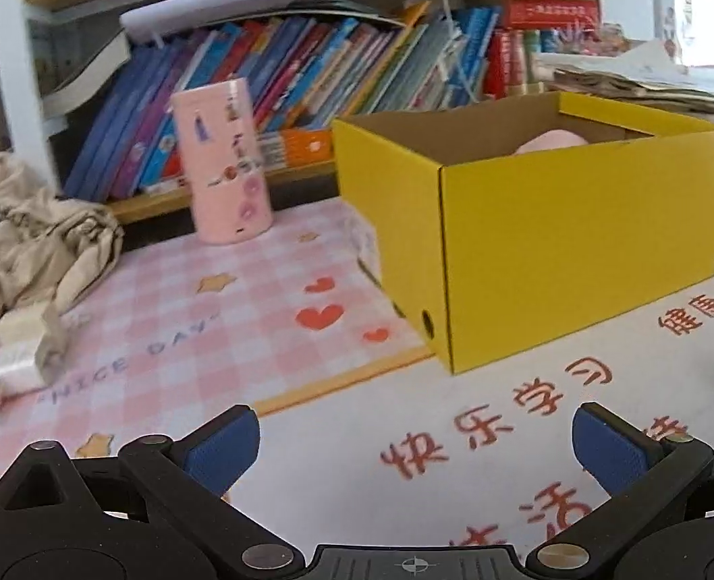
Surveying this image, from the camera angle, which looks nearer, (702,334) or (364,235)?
(702,334)

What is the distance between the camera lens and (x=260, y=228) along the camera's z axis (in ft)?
1.718

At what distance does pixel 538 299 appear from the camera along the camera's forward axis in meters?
0.271

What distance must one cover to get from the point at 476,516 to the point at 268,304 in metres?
0.239

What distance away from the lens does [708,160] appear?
268 mm

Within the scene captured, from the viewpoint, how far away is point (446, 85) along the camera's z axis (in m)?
0.690

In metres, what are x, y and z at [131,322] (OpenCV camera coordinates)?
(-0.188, 0.027, 0.390)

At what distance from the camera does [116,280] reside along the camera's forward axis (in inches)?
18.67

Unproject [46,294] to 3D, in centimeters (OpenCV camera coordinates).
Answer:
(-30.9, 0.5, 43.2)

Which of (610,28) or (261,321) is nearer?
(261,321)

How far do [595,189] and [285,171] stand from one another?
1.380 ft

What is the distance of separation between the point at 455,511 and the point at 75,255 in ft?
1.537

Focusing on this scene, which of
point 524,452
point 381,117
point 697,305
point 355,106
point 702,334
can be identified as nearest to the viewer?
point 524,452

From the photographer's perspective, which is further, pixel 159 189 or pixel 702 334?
pixel 159 189

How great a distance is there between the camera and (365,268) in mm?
416

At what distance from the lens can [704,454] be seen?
75mm

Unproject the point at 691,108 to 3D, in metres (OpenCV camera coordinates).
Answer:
(0.422, -0.236, 0.512)

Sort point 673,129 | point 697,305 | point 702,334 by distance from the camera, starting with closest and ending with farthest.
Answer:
1. point 702,334
2. point 697,305
3. point 673,129

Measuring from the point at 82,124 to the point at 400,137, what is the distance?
0.429m

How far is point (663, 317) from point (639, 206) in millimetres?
81

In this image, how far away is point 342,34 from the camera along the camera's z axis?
60.7cm

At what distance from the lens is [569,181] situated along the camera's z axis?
24.2 centimetres

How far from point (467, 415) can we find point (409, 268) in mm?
97
